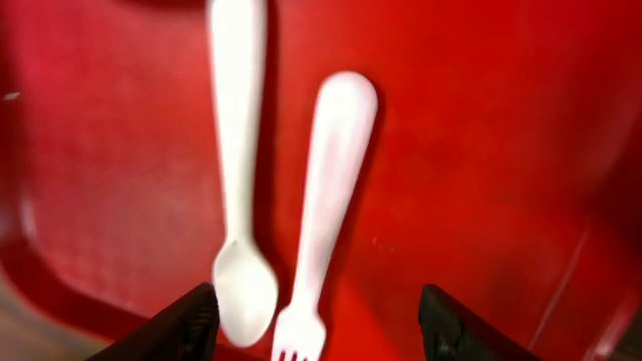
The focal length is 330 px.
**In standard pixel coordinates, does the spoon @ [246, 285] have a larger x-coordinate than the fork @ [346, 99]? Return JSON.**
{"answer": "no"}

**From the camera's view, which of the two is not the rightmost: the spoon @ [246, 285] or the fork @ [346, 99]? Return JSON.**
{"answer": "the spoon"}

